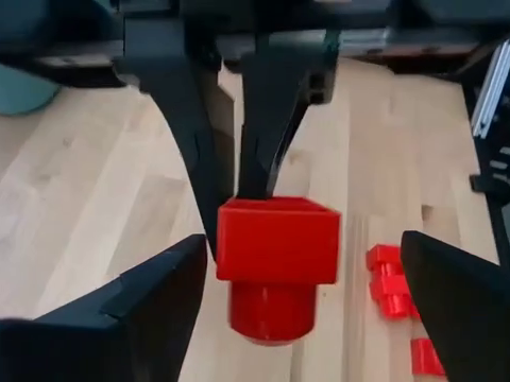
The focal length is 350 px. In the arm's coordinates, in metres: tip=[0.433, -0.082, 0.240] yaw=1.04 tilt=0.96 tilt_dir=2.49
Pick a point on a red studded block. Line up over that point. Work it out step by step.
Red studded block: at (277, 248)
Spot straight below the gripper: (301, 254)
Gap right in the image ≈ -0.011 m
Gap up in the image ≈ -0.007 m
Image right, in the arm's axes = (cos(yaw), sin(yaw)) = (cos(1.04), sin(1.04)) = (0.506, 0.862)
Image up, in the arm's axes = (-sin(yaw), cos(yaw)) = (-0.862, 0.506)
Move = gap right × image right + gap up × image up = -0.011 × (0.506, 0.862) + (-0.007) × (-0.862, 0.506) = (0.000, -0.013) m
New position = tip + move = (0.433, -0.082) + (0.000, -0.013) = (0.433, -0.095) m
Distance to move = √(0.000² + (-0.013)²) = 0.013 m
Already lined up (within 0.02 m)? 0.013 < 0.02, so yes
